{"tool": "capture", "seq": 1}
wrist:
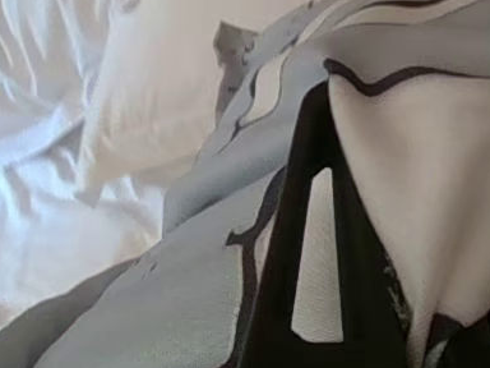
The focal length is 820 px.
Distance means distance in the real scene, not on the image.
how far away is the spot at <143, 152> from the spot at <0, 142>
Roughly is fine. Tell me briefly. About 31cm, straight-line.
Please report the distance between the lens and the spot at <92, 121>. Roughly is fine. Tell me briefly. 90cm, roughly.
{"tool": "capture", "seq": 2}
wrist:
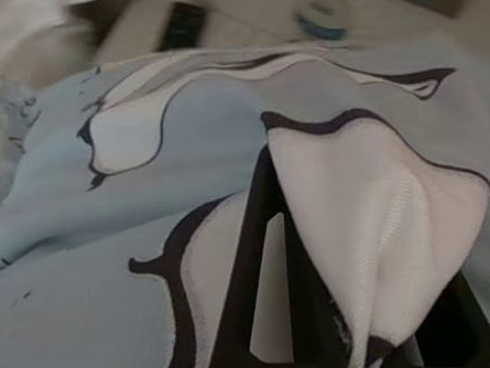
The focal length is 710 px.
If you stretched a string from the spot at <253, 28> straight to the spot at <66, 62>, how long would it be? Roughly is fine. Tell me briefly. Somewhere around 23cm.
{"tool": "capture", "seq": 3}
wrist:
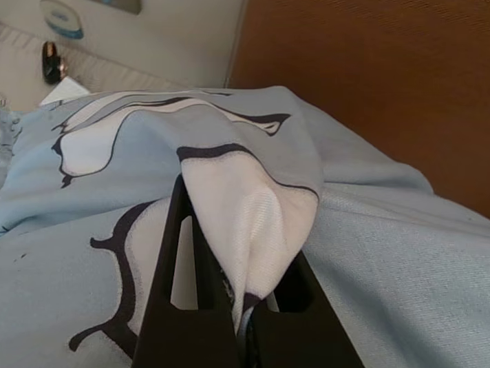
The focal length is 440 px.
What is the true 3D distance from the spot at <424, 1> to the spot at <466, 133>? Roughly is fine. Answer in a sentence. My estimate is 20cm.
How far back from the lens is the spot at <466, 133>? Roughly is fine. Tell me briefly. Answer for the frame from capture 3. Looks like 53cm.
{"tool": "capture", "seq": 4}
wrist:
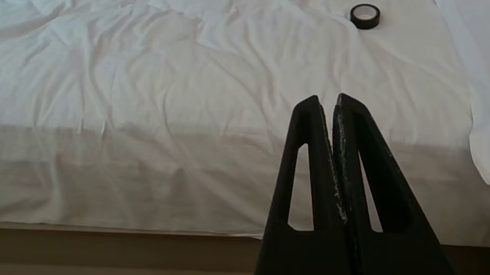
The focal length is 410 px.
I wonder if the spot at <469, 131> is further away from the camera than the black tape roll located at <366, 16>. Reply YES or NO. NO
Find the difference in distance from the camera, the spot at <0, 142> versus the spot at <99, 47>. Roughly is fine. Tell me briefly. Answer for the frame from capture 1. 15cm.
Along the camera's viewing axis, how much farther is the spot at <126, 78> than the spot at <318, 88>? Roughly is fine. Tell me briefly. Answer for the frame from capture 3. Close to 20cm.
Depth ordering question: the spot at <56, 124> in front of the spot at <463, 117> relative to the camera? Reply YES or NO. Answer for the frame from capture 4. NO
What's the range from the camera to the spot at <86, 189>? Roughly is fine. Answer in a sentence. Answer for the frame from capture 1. The camera is 99cm from the spot at <86, 189>.
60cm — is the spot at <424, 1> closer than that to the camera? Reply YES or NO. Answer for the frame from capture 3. YES
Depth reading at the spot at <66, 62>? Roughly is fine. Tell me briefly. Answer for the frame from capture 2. Somewhere near 85cm.
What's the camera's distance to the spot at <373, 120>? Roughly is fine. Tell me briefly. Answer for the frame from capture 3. Around 56cm.
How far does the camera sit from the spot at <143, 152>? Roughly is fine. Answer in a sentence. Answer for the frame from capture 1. It's about 90cm away.
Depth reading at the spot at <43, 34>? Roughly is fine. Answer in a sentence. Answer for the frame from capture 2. It's 80cm away.
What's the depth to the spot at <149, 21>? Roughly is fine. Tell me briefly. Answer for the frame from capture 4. Around 79cm.
